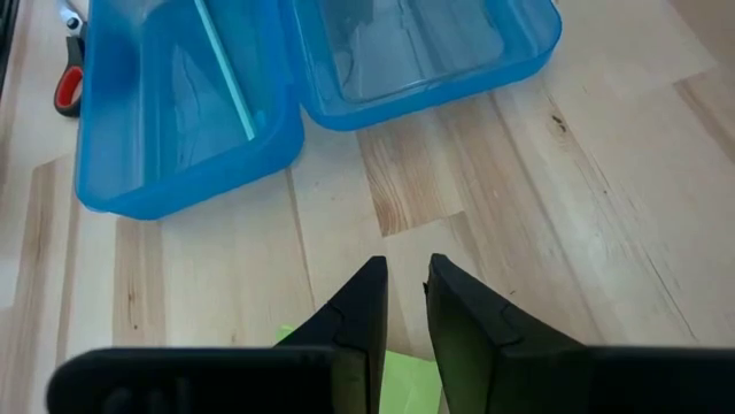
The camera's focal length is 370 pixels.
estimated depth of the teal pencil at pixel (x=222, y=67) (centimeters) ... 26.0
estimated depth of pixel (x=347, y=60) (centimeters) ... 23.2
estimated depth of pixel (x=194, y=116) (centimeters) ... 25.7
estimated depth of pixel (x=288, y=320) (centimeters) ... 19.1
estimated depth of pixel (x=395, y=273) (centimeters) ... 18.3
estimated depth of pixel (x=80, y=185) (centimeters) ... 20.7
